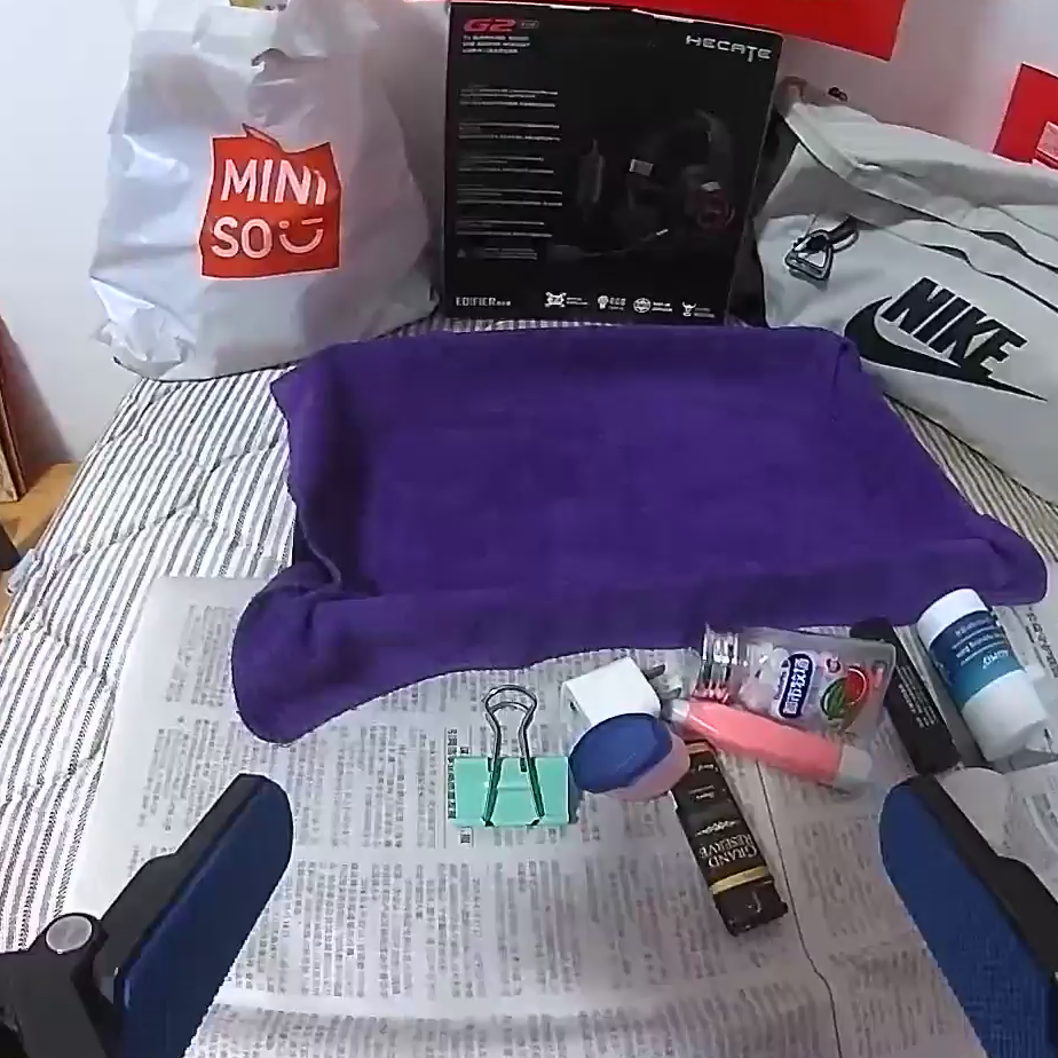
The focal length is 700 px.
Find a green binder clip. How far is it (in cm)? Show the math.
Position in the image: (499, 790)
Edges: (458, 756), (563, 756)
Size in the image = 563 - 458 = 105 px
True size ≈ 3.8 cm
Depth = focal length · true size / size in the image = 700 · 3.8 / 105 = 25.3 cm
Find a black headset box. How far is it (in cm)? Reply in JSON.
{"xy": [601, 134], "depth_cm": 38.7}
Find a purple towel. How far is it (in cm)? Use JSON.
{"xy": [519, 496], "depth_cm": 35.6}
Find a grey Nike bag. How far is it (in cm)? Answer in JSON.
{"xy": [1002, 294], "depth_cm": 37.1}
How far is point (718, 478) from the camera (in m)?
0.380
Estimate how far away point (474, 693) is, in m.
0.284
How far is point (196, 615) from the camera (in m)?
0.289
